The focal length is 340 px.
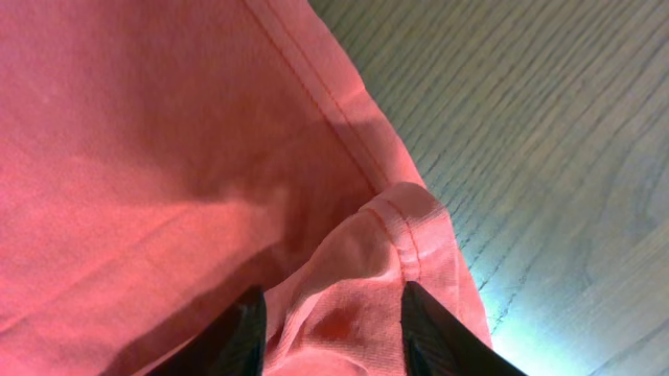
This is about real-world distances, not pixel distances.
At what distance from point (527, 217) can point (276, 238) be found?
0.104 m

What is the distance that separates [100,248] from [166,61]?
0.075 metres

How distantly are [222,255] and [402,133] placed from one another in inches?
3.35

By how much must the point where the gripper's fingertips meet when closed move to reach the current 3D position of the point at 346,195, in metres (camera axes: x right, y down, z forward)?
(0.006, -0.031, 0.037)

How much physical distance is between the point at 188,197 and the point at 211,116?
1.25 inches

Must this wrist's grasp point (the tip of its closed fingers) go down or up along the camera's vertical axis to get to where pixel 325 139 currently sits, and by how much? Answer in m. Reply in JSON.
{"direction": "up", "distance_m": 0.052}

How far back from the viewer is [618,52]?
129 millimetres

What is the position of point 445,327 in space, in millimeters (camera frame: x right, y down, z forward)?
(23, 28, 68)

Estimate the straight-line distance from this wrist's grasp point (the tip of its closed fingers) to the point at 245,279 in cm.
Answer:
5.5

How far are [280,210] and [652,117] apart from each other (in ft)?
0.507

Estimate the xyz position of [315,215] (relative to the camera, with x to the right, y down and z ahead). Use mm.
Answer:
(-6, 11, 133)

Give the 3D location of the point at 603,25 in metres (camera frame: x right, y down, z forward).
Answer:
(0.102, -0.060, 0.126)

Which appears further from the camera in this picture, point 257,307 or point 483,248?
point 483,248

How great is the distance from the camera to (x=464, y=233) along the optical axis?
0.462 feet

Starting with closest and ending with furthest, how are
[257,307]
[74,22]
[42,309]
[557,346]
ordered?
[257,307] < [74,22] < [42,309] < [557,346]

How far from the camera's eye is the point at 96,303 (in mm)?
134

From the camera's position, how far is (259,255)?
0.135m

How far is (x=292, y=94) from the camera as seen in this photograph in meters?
0.123

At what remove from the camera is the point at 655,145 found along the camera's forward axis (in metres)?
0.139

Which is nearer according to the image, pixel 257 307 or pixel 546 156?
pixel 257 307

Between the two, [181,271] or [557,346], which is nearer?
[181,271]

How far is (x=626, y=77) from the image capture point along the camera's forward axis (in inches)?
5.18

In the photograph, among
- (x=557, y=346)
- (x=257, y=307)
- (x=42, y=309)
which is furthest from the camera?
(x=557, y=346)

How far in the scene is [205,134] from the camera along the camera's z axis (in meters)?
0.123

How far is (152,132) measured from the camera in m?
0.121

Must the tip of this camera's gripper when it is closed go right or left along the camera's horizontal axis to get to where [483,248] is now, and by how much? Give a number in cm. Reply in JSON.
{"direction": "right", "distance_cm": 6.5}
